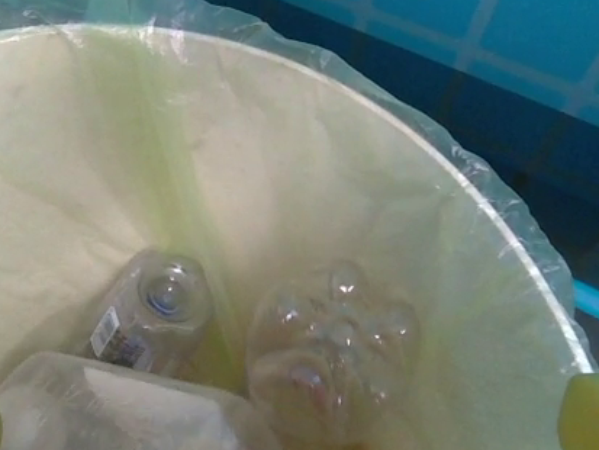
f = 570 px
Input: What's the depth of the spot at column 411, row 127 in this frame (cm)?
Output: ~16.9 centimetres
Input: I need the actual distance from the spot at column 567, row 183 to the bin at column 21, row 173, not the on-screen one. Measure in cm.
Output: ~20.7 centimetres
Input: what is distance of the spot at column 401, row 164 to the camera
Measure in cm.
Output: ~17.5 centimetres
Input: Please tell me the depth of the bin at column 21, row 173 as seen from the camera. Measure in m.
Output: ~0.217 metres
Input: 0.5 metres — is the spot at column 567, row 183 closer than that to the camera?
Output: Yes
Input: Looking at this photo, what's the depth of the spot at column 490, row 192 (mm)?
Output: ~162 millimetres
